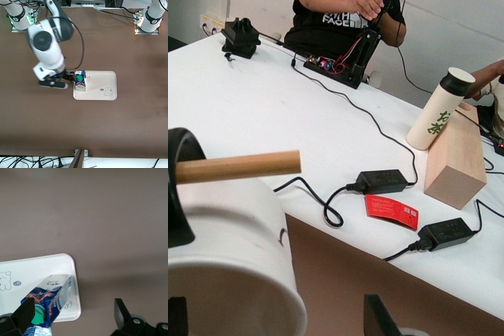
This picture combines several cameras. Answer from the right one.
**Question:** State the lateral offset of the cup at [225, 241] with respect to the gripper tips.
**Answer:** 2.0cm left

